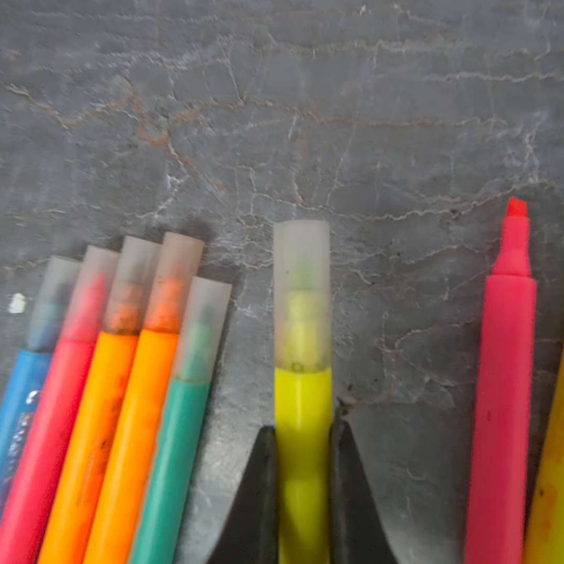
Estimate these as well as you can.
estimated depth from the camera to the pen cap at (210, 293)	13 centimetres.
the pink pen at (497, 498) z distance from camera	11 centimetres.
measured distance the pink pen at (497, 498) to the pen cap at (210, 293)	11 centimetres.
